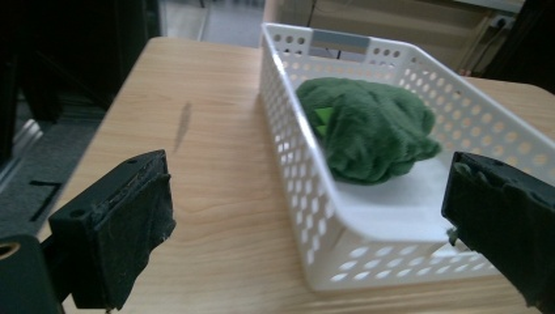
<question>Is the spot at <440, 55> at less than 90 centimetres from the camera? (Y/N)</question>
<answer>N.</answer>
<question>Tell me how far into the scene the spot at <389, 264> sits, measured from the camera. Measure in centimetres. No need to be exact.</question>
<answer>16 centimetres.</answer>
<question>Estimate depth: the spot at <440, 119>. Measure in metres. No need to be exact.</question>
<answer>0.32 metres.</answer>
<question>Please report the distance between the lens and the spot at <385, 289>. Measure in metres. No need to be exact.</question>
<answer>0.19 metres.</answer>
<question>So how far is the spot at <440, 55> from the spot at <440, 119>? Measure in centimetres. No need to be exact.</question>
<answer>163 centimetres.</answer>
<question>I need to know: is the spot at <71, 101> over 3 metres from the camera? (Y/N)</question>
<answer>N.</answer>
